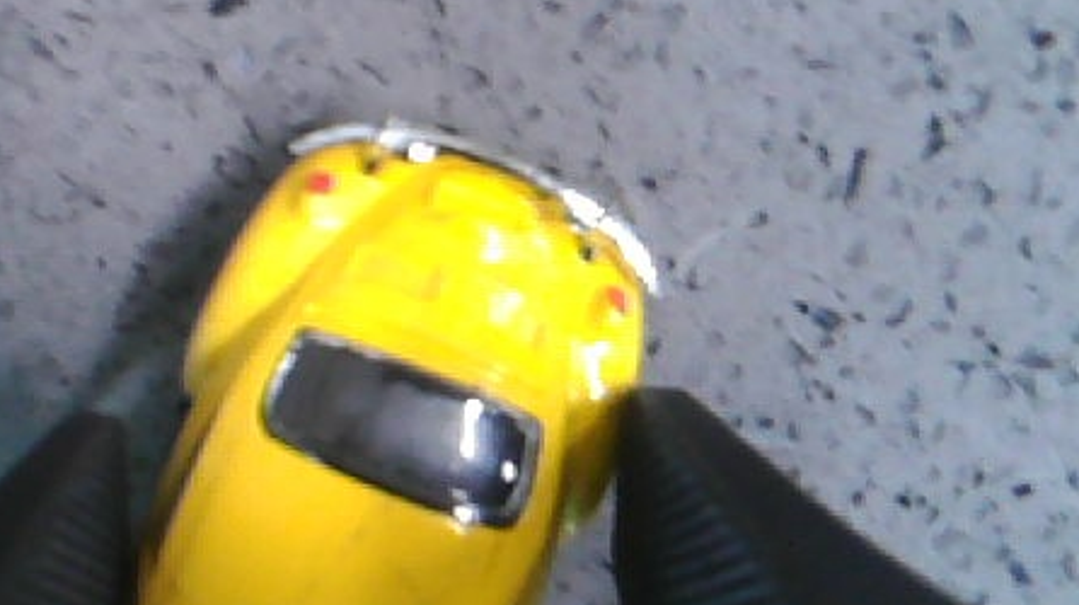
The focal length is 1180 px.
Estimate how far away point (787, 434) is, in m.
0.139
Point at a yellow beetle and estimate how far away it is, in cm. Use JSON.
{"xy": [414, 352], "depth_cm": 10.6}
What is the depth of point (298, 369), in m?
0.106
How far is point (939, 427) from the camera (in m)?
0.136
